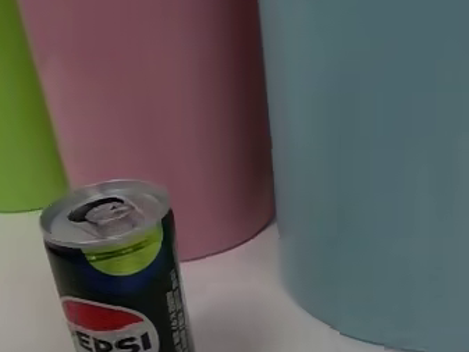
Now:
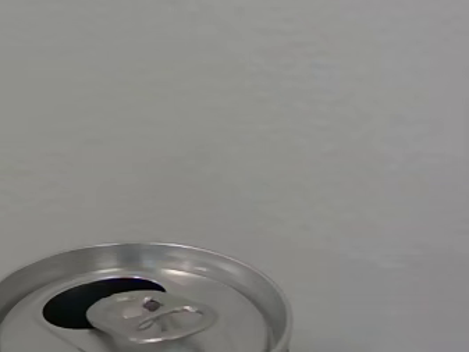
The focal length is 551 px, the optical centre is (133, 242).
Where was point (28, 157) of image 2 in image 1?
out of view
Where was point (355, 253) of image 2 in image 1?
out of view
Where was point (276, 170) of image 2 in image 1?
out of view
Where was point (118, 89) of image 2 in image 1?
out of view
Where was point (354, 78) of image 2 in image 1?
out of view
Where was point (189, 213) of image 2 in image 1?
out of view
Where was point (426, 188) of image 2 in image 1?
out of view
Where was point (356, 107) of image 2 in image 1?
out of view
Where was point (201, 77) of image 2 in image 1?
out of view
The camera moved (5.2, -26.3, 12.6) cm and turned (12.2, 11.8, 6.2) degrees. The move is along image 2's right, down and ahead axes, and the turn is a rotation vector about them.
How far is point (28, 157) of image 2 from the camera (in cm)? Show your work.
Match in image 1: out of view, so can't triangulate
Depth: about 19.9 cm
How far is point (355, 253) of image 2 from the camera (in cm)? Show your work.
Match in image 1: out of view, so can't triangulate
Depth: about 15.9 cm
